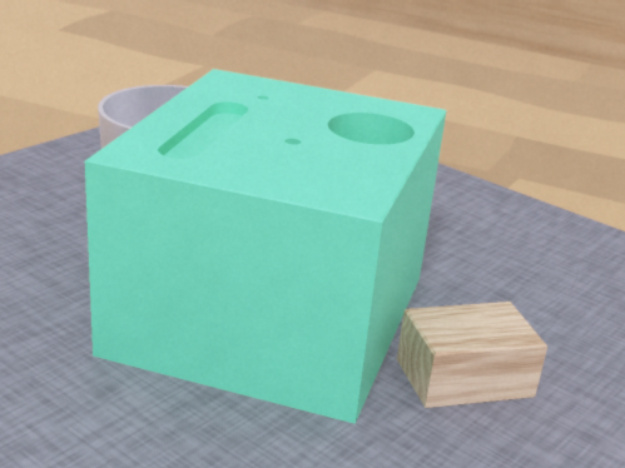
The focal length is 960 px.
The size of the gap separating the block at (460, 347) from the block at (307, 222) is 4 millimeters.
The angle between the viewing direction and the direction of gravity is 63 degrees.
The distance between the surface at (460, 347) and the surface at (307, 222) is 66 millimeters.
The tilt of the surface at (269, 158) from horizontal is 0 degrees.
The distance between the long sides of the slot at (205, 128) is 13 millimeters.
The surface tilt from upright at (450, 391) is 0 degrees.
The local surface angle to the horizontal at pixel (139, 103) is 88 degrees.
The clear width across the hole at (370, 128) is 28 millimeters.
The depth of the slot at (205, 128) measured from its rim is 4 millimeters.
